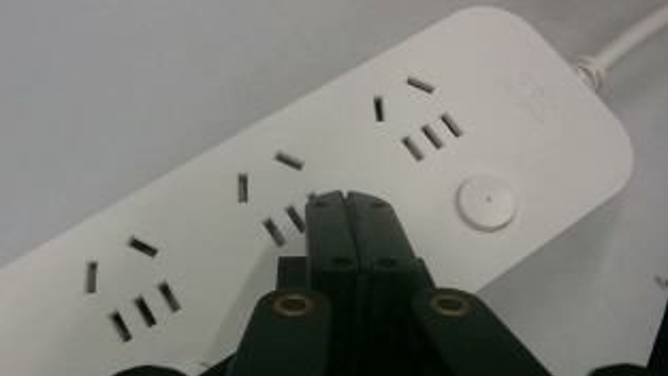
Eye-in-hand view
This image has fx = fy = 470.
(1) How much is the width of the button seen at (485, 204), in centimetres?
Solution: Approximately 1.5 centimetres
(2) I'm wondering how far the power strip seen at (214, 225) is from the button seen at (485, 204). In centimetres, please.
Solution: Approximately 6.7 centimetres
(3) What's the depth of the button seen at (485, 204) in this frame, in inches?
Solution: Approximately 4.5 inches
